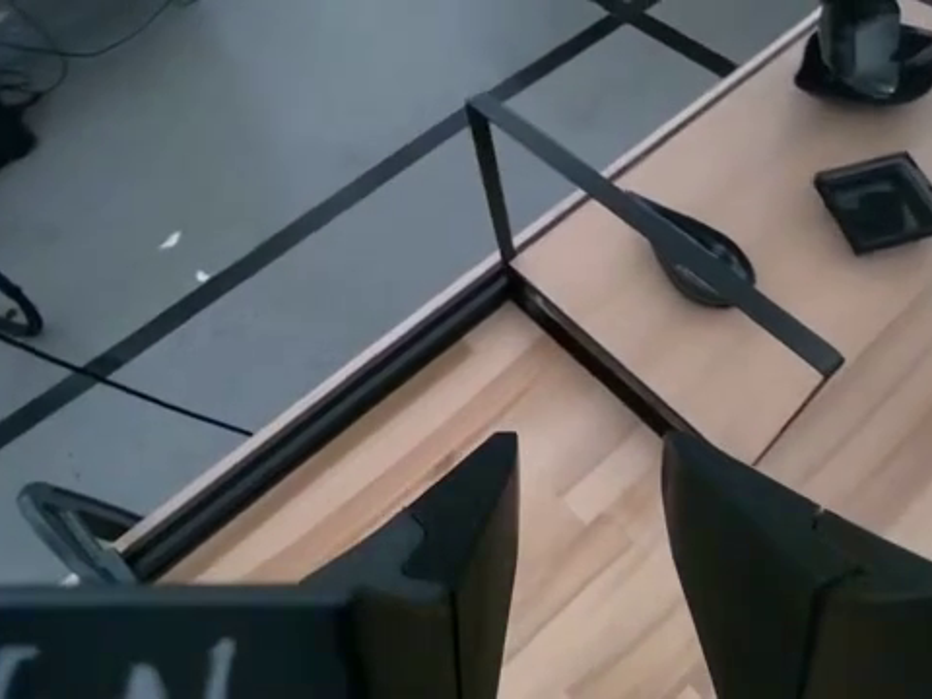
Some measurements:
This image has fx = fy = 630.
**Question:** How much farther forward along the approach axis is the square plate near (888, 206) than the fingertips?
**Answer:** 297 millimetres

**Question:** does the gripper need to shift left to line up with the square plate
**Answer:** no

